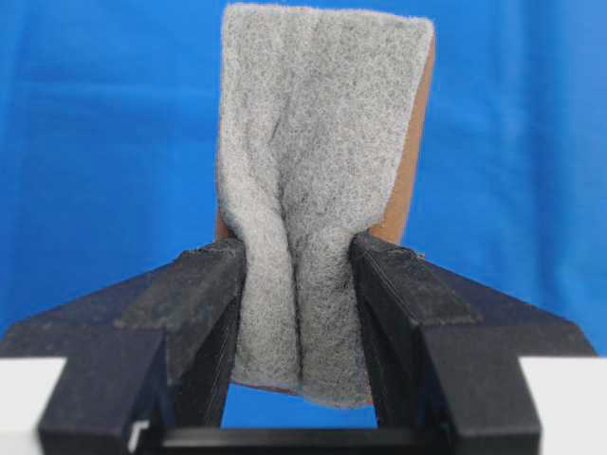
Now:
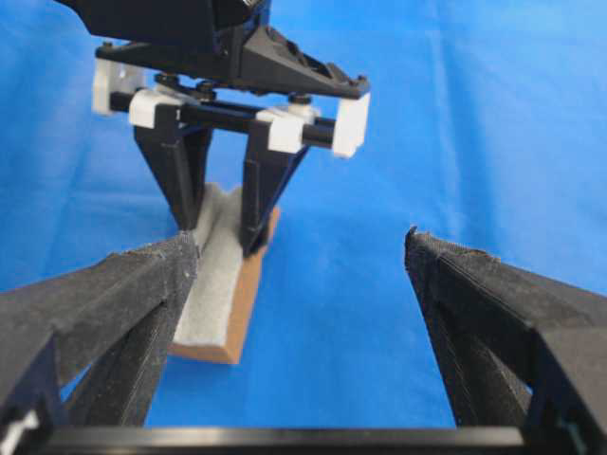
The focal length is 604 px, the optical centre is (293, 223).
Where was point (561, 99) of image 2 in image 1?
out of view
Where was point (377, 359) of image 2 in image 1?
hidden
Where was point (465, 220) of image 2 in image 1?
[524, 120]
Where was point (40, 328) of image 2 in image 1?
on the gripper
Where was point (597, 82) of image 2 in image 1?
out of view
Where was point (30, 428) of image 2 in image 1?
on the gripper
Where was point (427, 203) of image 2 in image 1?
[477, 95]
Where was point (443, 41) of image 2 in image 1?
out of view
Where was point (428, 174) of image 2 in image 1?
[480, 53]
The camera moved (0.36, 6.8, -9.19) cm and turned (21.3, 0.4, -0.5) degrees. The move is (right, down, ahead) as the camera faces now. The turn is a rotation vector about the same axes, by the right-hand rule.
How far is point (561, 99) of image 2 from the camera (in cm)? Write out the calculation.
Match in image 1: out of view, so can't triangulate
Estimated depth ~ 46.9 cm
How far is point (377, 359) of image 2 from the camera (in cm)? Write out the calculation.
Match in image 1: hidden, so can't triangulate
Estimated depth ~ 35.8 cm
